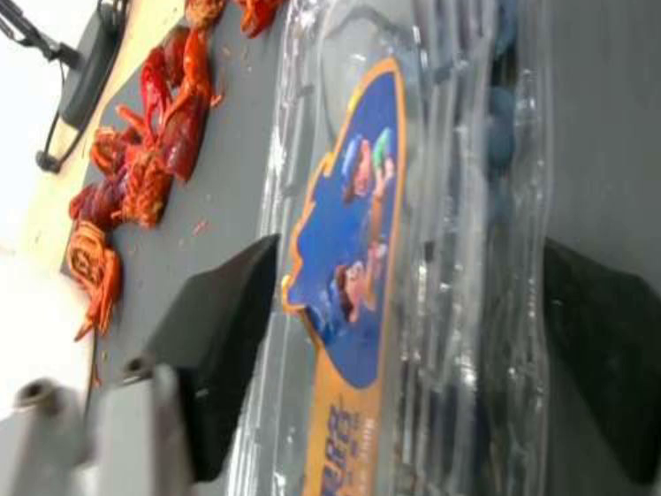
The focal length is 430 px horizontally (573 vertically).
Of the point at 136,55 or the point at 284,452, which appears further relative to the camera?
the point at 136,55

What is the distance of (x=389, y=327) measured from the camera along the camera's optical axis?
12.6 cm

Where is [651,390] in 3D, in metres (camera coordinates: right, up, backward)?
(0.064, -0.021, -0.079)

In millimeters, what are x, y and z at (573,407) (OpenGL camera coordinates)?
(63, -31, -105)

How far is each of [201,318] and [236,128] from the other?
0.184m

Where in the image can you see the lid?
(358, 227)

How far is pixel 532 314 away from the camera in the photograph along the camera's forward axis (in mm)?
118

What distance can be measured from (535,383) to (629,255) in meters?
0.035

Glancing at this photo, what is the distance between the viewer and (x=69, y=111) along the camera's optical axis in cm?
58.7

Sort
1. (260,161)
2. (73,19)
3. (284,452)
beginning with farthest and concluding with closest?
1. (73,19)
2. (260,161)
3. (284,452)

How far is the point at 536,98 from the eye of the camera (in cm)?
12.9

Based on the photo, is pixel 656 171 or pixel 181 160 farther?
pixel 181 160

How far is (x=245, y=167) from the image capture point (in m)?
0.253

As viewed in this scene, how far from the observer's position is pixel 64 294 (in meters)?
0.361

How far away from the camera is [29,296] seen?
1.093 feet

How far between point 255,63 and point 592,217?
0.218 meters

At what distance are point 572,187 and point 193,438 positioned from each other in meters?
0.109

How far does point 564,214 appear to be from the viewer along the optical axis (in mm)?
116

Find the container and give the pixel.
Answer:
(437, 217)
